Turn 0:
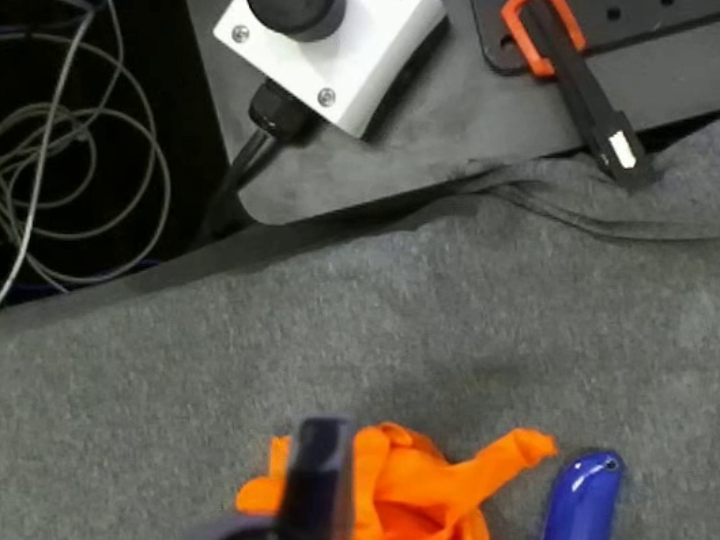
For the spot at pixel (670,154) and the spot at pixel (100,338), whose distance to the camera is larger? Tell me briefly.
The spot at pixel (100,338), it's more distant.

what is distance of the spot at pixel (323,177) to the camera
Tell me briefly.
I'd say 53.3 cm.

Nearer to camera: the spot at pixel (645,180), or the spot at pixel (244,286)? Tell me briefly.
The nearer one is the spot at pixel (645,180).

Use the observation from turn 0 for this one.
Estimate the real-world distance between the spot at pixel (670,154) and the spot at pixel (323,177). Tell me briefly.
Approximately 17.8 cm.

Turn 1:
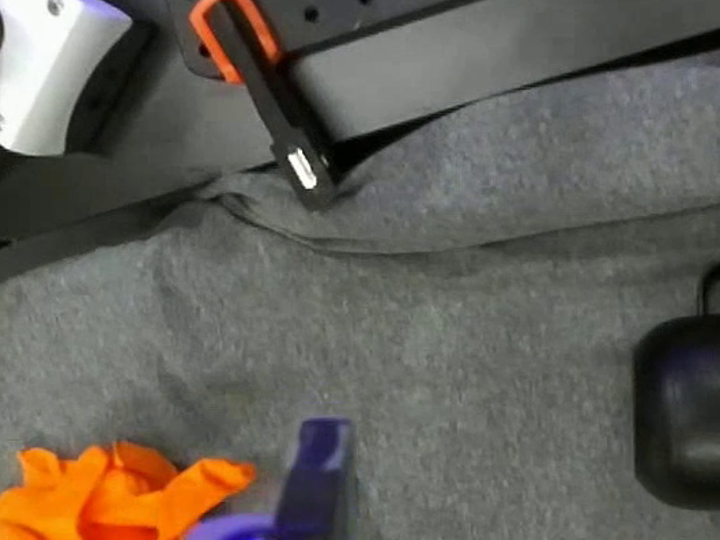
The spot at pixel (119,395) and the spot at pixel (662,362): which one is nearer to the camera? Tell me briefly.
It's the spot at pixel (662,362).

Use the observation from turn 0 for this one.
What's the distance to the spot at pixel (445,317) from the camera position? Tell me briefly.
It's roughly 51.9 cm from the lens.

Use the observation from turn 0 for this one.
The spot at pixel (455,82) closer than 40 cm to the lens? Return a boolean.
False

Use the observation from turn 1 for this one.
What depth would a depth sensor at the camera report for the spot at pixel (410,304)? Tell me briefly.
Looks like 48.4 cm.

